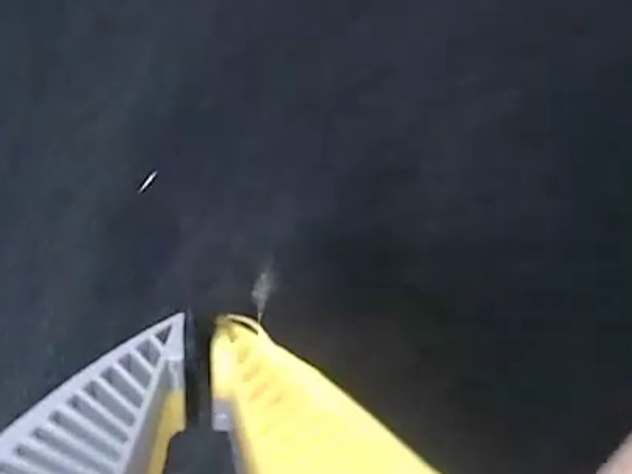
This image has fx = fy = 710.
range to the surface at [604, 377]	18.7 centimeters
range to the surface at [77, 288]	16.9 centimeters
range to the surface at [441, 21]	18.3 centimeters
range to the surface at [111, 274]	17.0 centimeters
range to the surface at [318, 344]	17.7 centimeters
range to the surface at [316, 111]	17.8 centimeters
